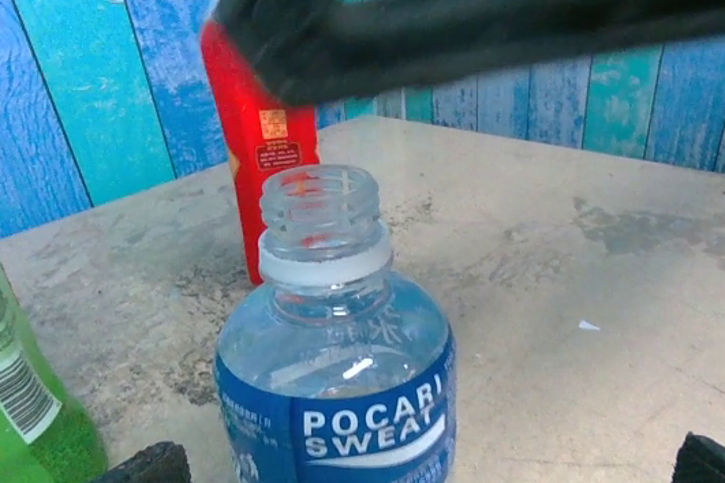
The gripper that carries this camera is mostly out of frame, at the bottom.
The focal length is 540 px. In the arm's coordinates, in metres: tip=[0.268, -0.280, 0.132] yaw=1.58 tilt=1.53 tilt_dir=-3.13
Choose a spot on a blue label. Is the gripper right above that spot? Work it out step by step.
Blue label: pixel (328, 467)
Where the gripper would land: (429, 467)
Error right in the picture ≈ -0.024 m
Error up in the picture ≈ 0.017 m
Picture right, in the arm's axes = (cos(yaw), sin(yaw)) = (cos(1.58), sin(1.58)) = (-0.009, 1.000)
Picture up, in the arm's axes = (-sin(yaw), cos(yaw)) = (-1.000, -0.009)
Move = error right · picture right + error up · picture up = -0.024 · (-0.009, 1.000) + 0.017 · (-1.000, -0.009) = (-0.017, -0.024) m
Goal = tip + move = (0.268, -0.280) + (-0.017, -0.024) = (0.251, -0.304) m
Length of the move = √((-0.017)² + (-0.024)²) = 0.029 m
Lined up (within 0.02 m)? 0.029 ≥ 0.02, so no
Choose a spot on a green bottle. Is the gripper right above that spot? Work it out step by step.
Green bottle: pixel (45, 449)
Where the gripper would land: (429, 467)
Error right in the picture ≈ -0.148 m
Error up in the picture ≈ 0.075 m
Picture right, in the arm's axes = (cos(yaw), sin(yaw)) = (cos(1.58), sin(1.58)) = (-0.009, 1.000)
Picture up, in the arm's axes = (-sin(yaw), cos(yaw)) = (-1.000, -0.009)
Move = error right · picture right + error up · picture up = -0.148 · (-0.009, 1.000) + 0.075 · (-1.000, -0.009) = (-0.074, -0.149) m
Goal = tip + move = (0.268, -0.280) + (-0.074, -0.149) = (0.194, -0.429) m
Length of the move = √((-0.074)² + (-0.149)²) = 0.166 m
Lined up (within 0.02 m)? 0.166 ≥ 0.02, so no
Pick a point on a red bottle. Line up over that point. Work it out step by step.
Red bottle: pixel (269, 135)
Where the gripper would land: (429, 467)
Error right in the picture ≈ -0.099 m
Error up in the picture ≈ 0.259 m
Picture right, in the arm's axes = (cos(yaw), sin(yaw)) = (cos(1.58), sin(1.58)) = (-0.009, 1.000)
Picture up, in the arm's axes = (-sin(yaw), cos(yaw)) = (-1.000, -0.009)
Move = error right · picture right + error up · picture up = -0.099 · (-0.009, 1.000) + 0.259 · (-1.000, -0.009) = (-0.258, -0.101) m
Goal = tip + move = (0.268, -0.280) + (-0.258, -0.101) = (0.010, -0.381) m
Length of the move = √((-0.258)² + (-0.101)²) = 0.277 m
Already lined up (within 0.02 m)? 0.277 ≥ 0.02, so no
